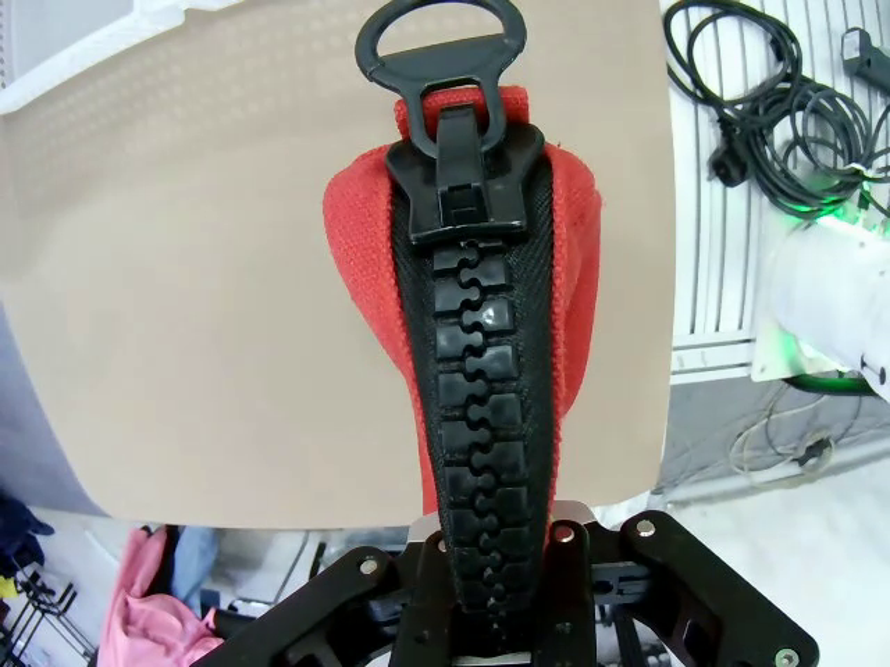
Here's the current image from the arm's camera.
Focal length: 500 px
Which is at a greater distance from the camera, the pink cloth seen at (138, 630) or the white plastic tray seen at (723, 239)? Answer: the pink cloth
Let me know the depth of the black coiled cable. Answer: about 15.2 in
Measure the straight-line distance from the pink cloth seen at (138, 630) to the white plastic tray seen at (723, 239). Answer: about 68.4 in
